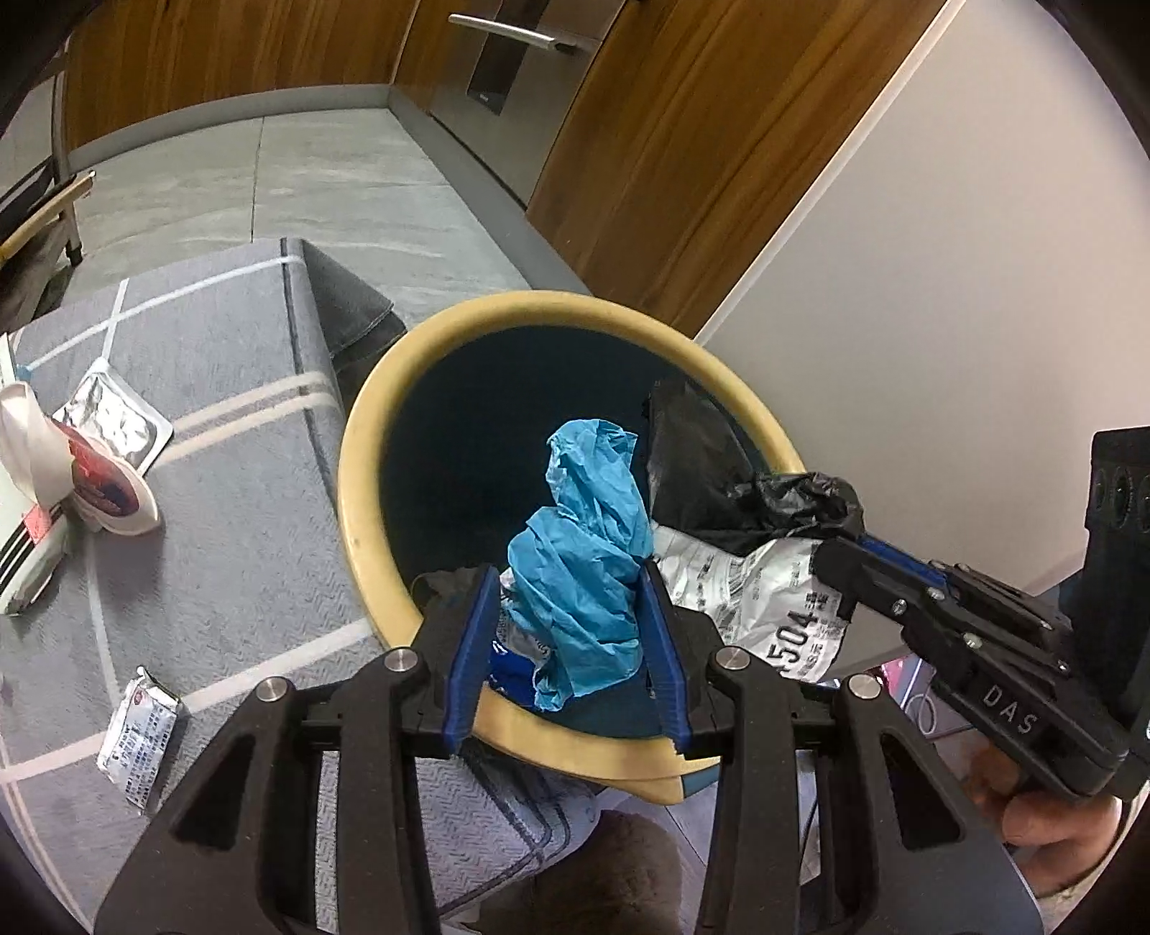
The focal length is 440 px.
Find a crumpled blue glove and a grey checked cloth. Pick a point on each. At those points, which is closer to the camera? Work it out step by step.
Crumpled blue glove: pixel (583, 562), depth ~ 10.4 cm
Grey checked cloth: pixel (238, 504), depth ~ 14.9 cm
Depths: 10.4 < 14.9
Closer: crumpled blue glove
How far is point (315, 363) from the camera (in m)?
0.20
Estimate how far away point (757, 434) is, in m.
0.26
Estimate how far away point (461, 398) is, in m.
0.23
